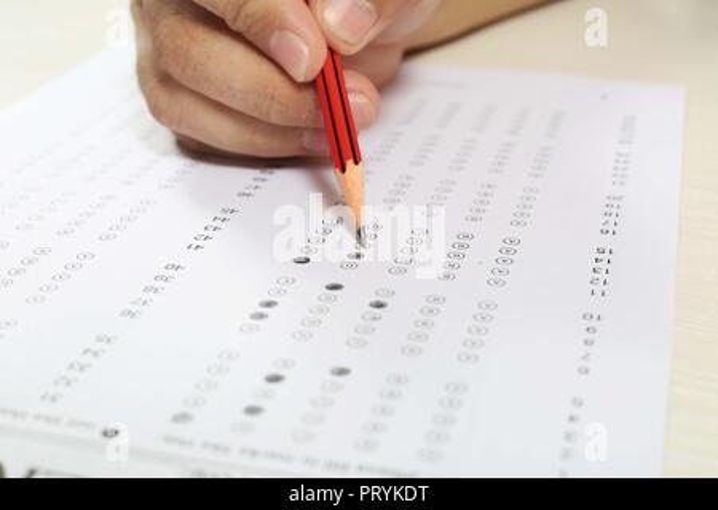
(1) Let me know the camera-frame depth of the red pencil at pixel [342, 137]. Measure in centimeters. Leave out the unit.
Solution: 32.2
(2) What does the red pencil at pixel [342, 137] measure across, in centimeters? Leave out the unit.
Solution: 0.7
